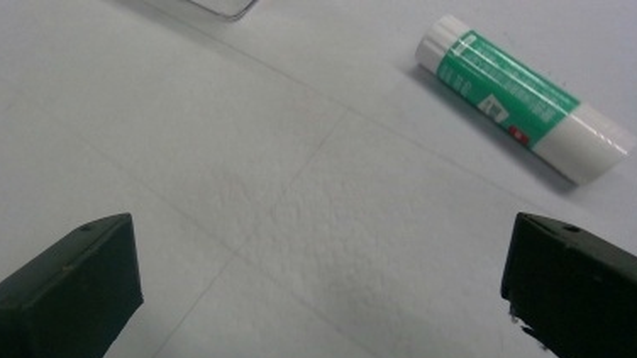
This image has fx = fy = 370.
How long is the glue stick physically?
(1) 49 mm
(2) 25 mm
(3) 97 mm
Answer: (3) 97 mm
